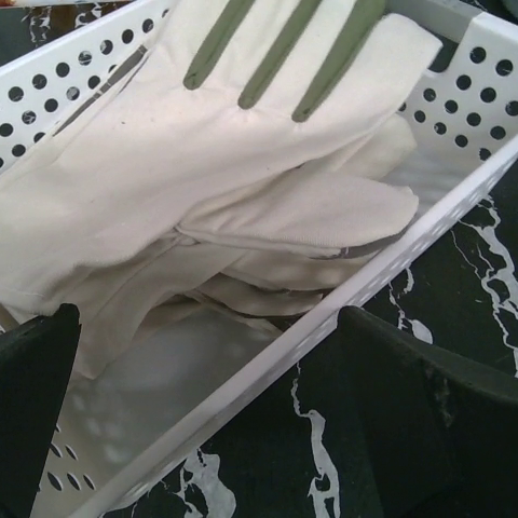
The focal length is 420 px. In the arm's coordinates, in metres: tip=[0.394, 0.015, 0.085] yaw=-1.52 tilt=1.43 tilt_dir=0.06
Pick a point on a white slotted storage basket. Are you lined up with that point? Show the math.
White slotted storage basket: pixel (130, 423)
Spot straight below the gripper: (218, 380)
Error right in the image ≈ -0.043 m
Error up in the image ≈ -0.021 m
Image right, in the arm's axes = (cos(yaw), sin(yaw)) = (cos(-1.52), sin(-1.52)) = (0.051, -0.999)
Image up, in the arm's axes = (-sin(yaw), cos(yaw)) = (0.999, 0.051)
Move = error right * image right + error up * image up = -0.043 * (0.051, -0.999) + (-0.021) * (0.999, 0.051) = (-0.023, 0.042) m
New position = tip + move = (0.394, 0.015) + (-0.023, 0.042) = (0.371, 0.057) m
Length of the move = sqrt((-0.023)^2 + 0.042^2) = 0.048 m
Lined up (within 0.02 m)? 0.048 >= 0.02, so no
